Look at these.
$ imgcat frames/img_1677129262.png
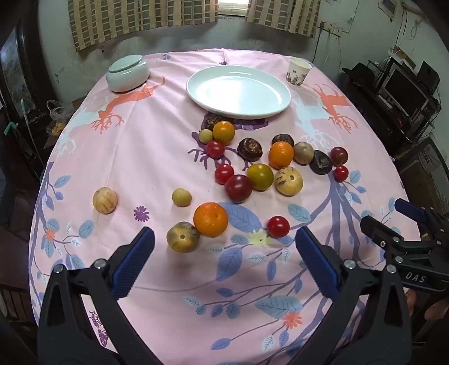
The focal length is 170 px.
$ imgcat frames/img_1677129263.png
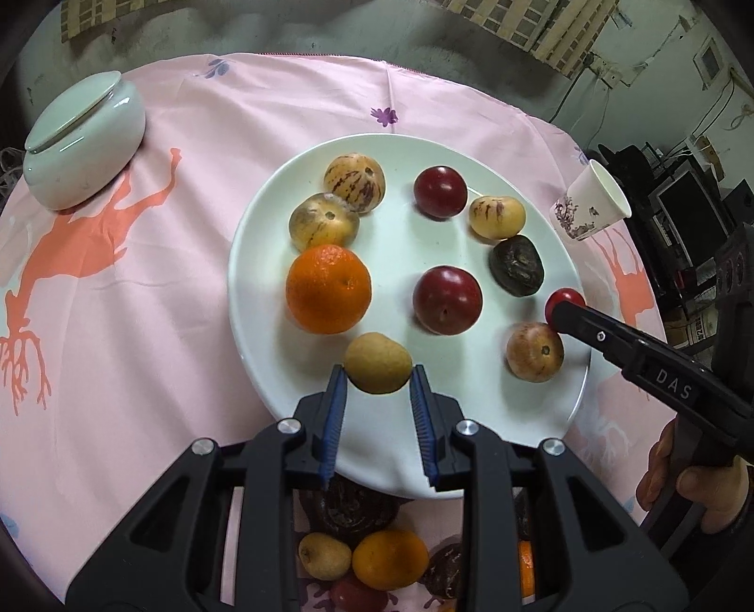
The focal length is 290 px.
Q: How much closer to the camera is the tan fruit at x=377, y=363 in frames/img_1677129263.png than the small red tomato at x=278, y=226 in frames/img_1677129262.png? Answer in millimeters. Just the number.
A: 107
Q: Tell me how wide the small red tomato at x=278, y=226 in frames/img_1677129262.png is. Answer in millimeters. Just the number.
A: 32
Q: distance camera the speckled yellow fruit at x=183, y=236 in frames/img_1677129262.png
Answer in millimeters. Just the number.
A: 205
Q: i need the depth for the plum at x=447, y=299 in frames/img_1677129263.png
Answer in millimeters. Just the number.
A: 153
